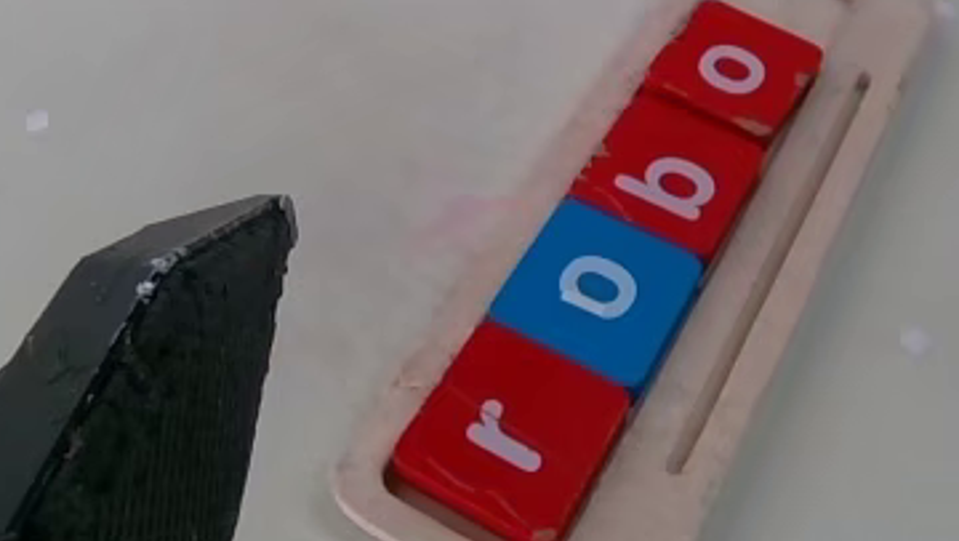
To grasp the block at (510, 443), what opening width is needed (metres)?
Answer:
0.03 m.
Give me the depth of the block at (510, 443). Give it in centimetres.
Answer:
18 cm.
